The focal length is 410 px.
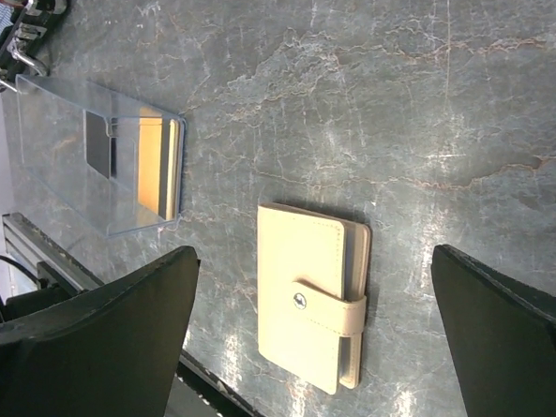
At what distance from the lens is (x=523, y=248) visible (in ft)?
0.54

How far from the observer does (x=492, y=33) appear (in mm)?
161

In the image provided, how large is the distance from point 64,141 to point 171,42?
10.68 inches

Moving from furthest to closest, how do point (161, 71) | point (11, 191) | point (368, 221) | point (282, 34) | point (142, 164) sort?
point (11, 191)
point (142, 164)
point (161, 71)
point (282, 34)
point (368, 221)

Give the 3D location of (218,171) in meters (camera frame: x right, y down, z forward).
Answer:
(-0.043, -0.027, 0.310)

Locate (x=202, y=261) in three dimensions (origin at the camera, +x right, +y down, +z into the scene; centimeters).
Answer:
(-6.2, 4.5, 34.7)

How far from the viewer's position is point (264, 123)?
267mm

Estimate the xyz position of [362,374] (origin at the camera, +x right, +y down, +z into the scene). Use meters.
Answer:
(0.051, 0.100, 0.241)

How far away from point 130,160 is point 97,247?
152mm

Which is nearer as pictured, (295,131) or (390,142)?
(390,142)

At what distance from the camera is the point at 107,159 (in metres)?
0.45

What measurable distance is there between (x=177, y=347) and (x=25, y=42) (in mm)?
499

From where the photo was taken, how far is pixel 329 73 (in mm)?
224

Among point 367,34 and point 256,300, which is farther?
point 256,300

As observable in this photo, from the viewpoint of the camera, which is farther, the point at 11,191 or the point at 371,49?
the point at 11,191

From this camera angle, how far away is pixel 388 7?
192 millimetres

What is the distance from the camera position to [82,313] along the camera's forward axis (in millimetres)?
89

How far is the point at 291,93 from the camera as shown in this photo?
24.6cm

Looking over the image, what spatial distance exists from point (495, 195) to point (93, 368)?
0.532 feet

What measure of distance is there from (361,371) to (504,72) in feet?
0.59

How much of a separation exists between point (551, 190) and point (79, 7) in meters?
0.47

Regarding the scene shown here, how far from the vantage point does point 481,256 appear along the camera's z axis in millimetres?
178

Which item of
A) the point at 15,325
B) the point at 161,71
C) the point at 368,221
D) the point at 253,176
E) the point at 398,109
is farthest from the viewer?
the point at 161,71
